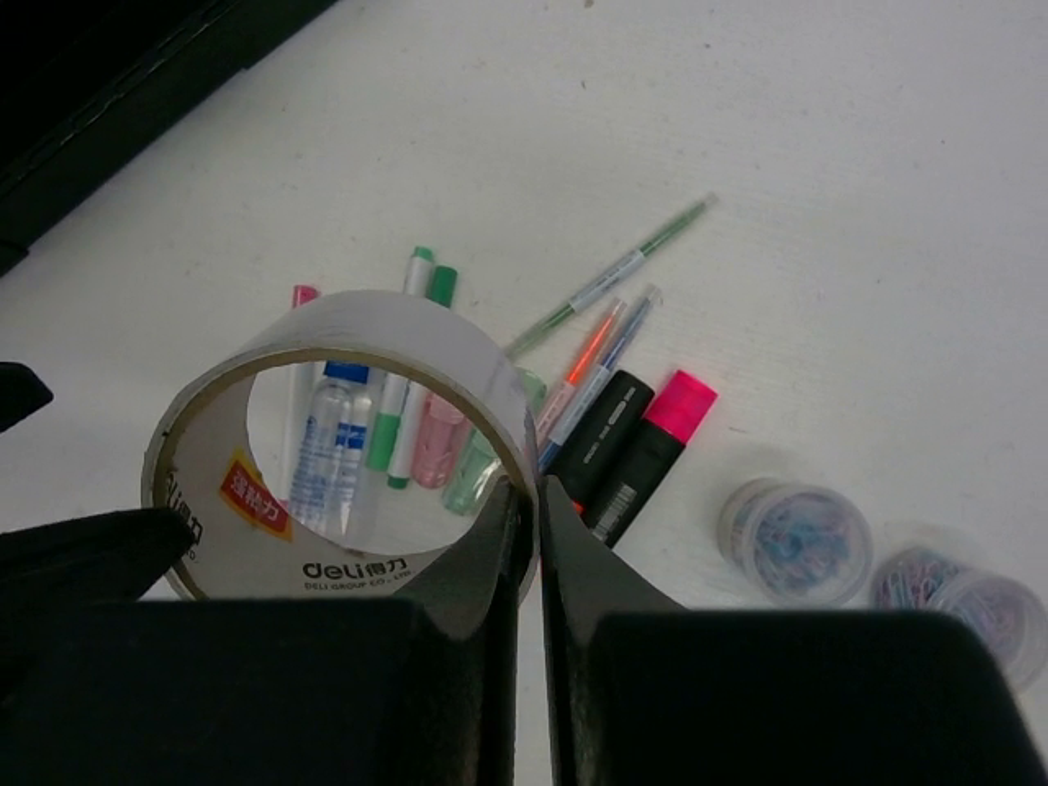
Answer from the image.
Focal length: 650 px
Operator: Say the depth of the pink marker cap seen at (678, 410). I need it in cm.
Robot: The distance between the lens and the pink marker cap seen at (678, 410) is 34 cm.
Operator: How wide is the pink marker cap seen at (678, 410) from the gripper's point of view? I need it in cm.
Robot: The real-world width of the pink marker cap seen at (678, 410) is close to 3 cm.
